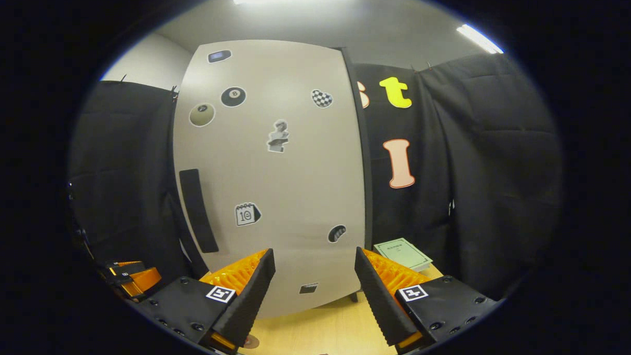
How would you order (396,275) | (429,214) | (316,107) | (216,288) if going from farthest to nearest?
(429,214) → (316,107) → (396,275) → (216,288)

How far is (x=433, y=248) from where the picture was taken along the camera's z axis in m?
0.723

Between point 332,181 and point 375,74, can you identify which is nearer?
point 332,181

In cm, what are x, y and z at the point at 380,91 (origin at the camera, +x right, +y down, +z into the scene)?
(44.8, -67.5, 94.3)

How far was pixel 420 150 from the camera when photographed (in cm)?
85.1

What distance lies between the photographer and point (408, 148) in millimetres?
898

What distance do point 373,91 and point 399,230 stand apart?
106.6 cm

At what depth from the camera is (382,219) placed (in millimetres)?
964

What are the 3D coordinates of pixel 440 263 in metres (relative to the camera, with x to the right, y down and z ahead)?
(0.747, 0.569, 0.643)

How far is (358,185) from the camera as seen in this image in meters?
0.354

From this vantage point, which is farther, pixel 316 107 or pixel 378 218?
pixel 378 218

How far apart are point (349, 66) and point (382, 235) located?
103.8 cm

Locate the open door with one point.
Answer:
(272, 169)

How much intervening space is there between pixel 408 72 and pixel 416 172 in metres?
0.813

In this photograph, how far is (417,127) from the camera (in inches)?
33.97

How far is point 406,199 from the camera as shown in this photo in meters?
0.909

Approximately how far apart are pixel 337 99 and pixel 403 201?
850mm

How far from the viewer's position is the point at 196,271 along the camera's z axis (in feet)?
2.478
